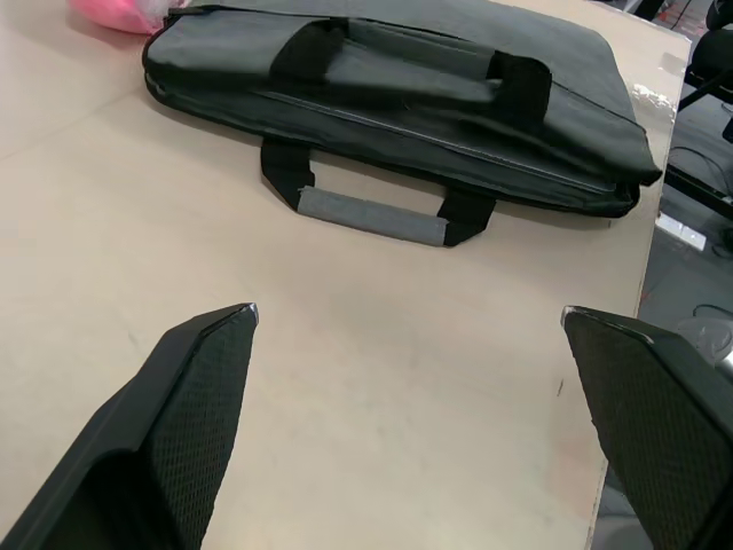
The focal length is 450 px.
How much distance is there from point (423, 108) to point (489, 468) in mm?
223

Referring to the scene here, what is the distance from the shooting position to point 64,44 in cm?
36.6

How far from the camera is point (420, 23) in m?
0.37

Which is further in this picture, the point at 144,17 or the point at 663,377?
the point at 144,17

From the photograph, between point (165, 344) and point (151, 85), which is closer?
point (165, 344)

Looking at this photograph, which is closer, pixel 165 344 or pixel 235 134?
pixel 165 344

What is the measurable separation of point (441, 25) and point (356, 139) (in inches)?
6.04

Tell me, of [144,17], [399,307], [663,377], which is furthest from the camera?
[144,17]

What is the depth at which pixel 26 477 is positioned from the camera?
6.92 inches

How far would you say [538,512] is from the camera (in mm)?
192

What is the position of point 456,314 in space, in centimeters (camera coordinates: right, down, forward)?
(5.0, 2.2, 25.1)

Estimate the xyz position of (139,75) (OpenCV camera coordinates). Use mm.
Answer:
(-178, -156, 349)

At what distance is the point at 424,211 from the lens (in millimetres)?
303

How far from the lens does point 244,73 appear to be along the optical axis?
0.30 meters

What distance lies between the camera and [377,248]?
274mm

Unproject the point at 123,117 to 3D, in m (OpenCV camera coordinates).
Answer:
(-0.173, -0.112, 0.318)

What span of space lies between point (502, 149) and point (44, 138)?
0.31 meters

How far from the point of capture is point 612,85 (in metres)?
0.38

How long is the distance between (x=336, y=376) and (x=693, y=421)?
0.17 m

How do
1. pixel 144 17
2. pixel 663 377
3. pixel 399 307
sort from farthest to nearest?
pixel 144 17, pixel 399 307, pixel 663 377

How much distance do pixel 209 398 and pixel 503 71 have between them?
30.3 centimetres

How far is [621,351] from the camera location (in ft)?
0.26

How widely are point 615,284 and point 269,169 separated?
0.23 m
